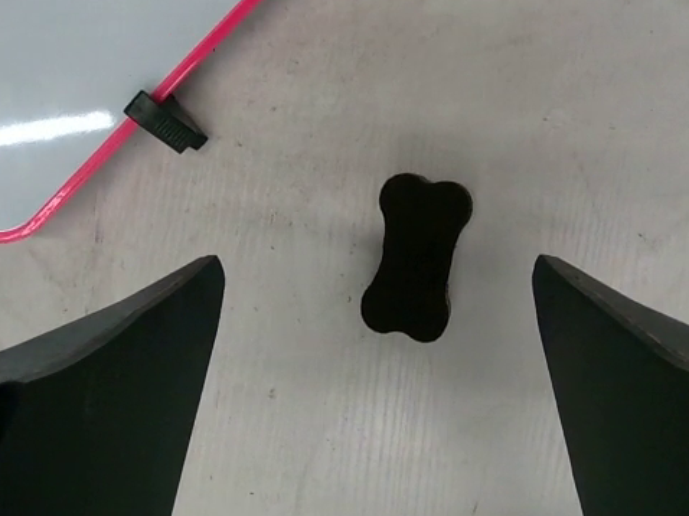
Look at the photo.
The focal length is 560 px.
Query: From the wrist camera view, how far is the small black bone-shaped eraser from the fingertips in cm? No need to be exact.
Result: Around 10 centimeters.
